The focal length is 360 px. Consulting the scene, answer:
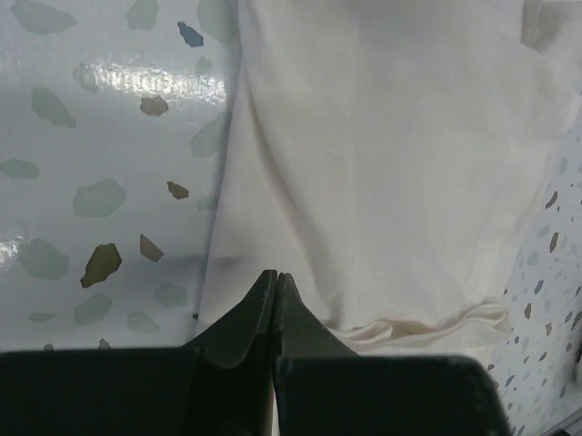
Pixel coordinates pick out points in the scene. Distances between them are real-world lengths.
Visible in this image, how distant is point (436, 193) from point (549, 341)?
11.51 inches

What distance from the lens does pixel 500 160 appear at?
24.5cm

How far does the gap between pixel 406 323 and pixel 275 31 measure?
0.18 metres

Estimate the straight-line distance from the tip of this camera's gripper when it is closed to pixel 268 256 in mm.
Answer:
28

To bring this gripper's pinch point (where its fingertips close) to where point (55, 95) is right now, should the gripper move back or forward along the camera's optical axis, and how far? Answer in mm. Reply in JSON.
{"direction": "back", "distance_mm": 24}

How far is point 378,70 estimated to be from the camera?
182 millimetres

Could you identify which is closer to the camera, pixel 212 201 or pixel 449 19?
pixel 212 201

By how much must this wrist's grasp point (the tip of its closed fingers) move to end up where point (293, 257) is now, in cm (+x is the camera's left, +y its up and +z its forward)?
(-0.6, 0.6, 3.3)

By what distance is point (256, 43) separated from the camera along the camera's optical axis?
14.6 cm

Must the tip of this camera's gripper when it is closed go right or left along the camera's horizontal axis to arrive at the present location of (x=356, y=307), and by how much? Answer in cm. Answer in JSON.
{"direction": "right", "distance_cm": 4.2}

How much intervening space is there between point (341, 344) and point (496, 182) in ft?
0.74

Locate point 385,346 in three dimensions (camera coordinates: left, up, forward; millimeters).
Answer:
(-53, -76, 213)

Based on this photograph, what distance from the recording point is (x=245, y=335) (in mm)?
82

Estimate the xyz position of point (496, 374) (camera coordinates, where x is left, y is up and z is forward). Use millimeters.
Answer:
(-198, -152, 347)

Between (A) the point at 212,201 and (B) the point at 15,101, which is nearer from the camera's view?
(B) the point at 15,101

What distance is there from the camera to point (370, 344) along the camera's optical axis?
0.21 meters

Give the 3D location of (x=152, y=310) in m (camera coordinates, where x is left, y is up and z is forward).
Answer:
(0.066, -0.041, 0.161)

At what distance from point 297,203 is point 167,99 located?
0.07 meters

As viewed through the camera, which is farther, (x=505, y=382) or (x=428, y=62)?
(x=505, y=382)

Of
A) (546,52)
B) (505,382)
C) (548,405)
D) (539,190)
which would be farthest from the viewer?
(548,405)

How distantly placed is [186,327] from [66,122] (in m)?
0.10

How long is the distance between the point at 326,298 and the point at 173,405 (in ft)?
0.54

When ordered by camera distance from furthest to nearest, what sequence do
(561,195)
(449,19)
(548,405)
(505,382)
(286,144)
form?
(548,405) > (505,382) > (561,195) > (449,19) > (286,144)

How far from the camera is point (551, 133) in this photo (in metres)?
0.26

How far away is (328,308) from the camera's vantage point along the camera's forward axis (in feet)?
0.63

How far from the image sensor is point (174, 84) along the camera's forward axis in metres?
0.14

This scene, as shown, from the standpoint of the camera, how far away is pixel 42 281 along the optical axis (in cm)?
13.6
